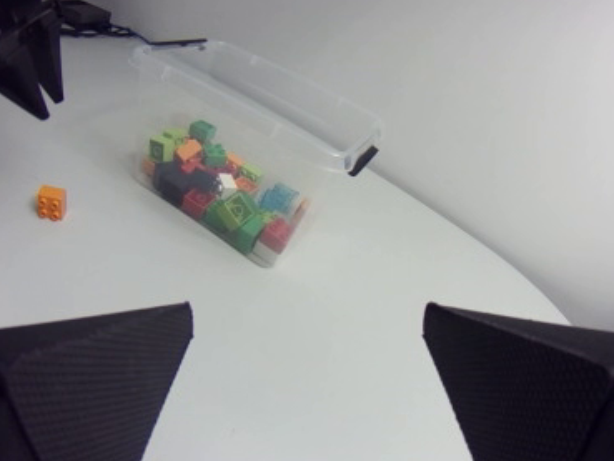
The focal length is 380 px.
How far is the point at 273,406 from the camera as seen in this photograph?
0.313m

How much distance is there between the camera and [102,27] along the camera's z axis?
89.2 centimetres

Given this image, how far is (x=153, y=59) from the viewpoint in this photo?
0.350 metres

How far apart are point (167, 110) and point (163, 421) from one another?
31.7cm

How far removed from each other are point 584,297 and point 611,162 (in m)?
0.305

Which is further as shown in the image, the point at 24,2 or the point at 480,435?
the point at 24,2

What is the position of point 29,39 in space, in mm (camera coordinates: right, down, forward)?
(-260, -174, 247)

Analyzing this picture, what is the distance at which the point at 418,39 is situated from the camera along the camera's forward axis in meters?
0.639

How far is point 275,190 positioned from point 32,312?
0.270 m

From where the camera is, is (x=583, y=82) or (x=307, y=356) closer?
(x=307, y=356)

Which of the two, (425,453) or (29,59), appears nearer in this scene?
(29,59)

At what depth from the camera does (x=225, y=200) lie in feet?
1.371

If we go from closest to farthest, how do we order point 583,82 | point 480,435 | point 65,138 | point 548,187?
point 480,435, point 65,138, point 583,82, point 548,187

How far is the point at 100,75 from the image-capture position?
67.8 cm

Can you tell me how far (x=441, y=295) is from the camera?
0.535 m

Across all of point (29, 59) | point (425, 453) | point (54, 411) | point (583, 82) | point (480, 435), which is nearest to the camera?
point (54, 411)

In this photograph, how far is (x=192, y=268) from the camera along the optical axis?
40.1cm

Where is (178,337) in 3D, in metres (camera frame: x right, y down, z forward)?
(-0.034, 0.028, 0.093)

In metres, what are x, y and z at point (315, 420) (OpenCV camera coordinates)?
(0.007, 0.173, 0.316)

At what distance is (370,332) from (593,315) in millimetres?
629

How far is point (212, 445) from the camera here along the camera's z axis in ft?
0.865

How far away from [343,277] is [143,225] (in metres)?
0.258

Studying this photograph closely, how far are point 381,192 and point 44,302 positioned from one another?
0.601 metres
